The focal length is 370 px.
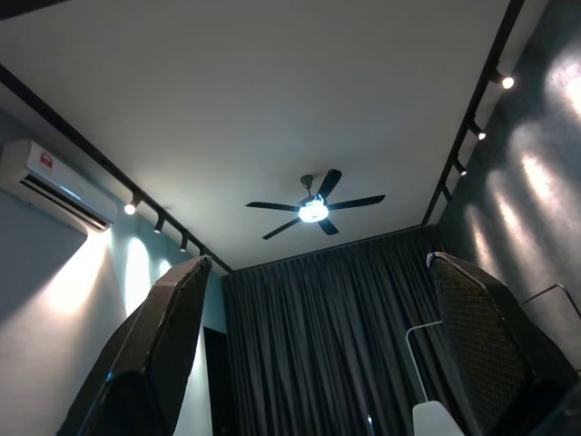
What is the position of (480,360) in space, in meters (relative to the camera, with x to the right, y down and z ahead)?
(0.043, 0.033, 0.082)

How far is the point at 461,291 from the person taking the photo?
93mm

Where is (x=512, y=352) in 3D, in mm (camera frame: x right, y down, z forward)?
(43, 27, 71)

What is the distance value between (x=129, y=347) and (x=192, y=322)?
2.1 cm

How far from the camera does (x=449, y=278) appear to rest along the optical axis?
100 millimetres

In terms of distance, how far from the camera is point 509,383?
71 millimetres

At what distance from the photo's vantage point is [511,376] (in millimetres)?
71

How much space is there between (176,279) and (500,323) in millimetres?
76

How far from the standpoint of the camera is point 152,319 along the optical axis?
7.8cm

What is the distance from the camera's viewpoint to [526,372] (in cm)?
6.7

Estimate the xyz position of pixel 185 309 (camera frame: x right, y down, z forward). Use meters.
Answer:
(-0.026, 0.023, 0.089)

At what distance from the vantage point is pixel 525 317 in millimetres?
77

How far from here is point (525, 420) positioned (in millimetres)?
70

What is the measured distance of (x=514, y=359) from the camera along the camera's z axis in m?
0.070
